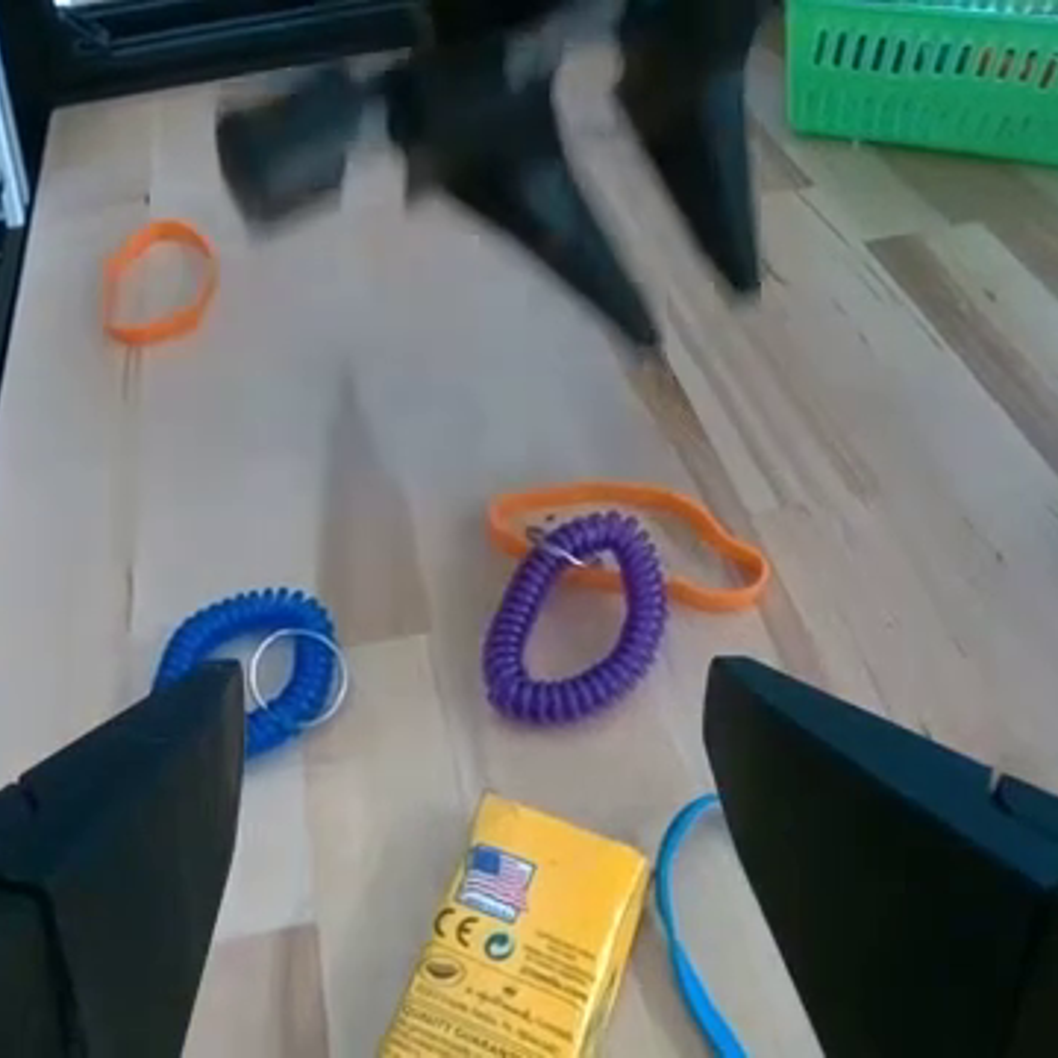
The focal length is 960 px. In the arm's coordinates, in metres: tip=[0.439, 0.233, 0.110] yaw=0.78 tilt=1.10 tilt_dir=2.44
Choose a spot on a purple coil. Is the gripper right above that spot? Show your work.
Purple coil: pixel (577, 621)
Spot straight below the gripper: (549, 969)
Gap right in the image ≈ 0.014 m
Gap up in the image ≈ 0.090 m
Image right, in the arm's axes = (cos(yaw), sin(yaw)) = (cos(0.78), sin(0.78)) = (0.711, 0.703)
Image up, in the arm's axes = (-sin(yaw), cos(yaw)) = (-0.703, 0.711)
Move = gap right × image right + gap up × image up = 0.014 × (0.711, 0.703) + 0.090 × (-0.703, 0.711) = (-0.053, 0.074) m
Goal = tip + move = (0.439, 0.233) + (-0.053, 0.074) = (0.386, 0.307) m
Distance to move = √((-0.053)² + 0.074²) = 0.091 m
Lined up (within 0.02 m)? 0.091 ≥ 0.02, so no
